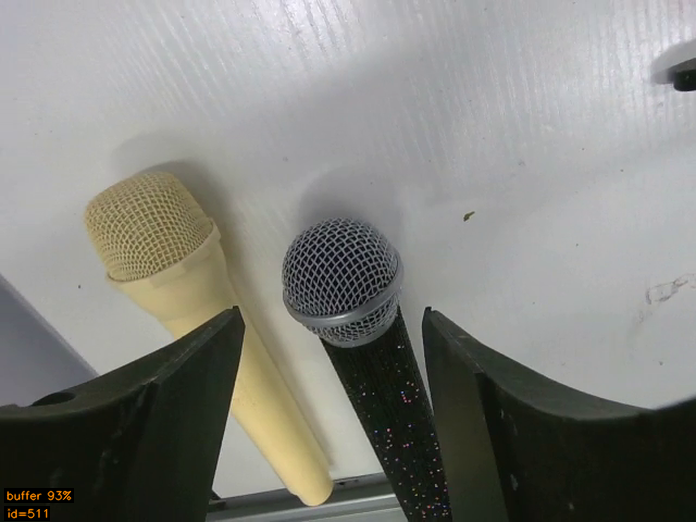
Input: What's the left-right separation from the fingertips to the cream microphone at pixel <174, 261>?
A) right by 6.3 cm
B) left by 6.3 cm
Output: B
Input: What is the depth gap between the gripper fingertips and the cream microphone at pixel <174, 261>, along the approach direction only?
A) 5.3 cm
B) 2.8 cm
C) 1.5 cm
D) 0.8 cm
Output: B
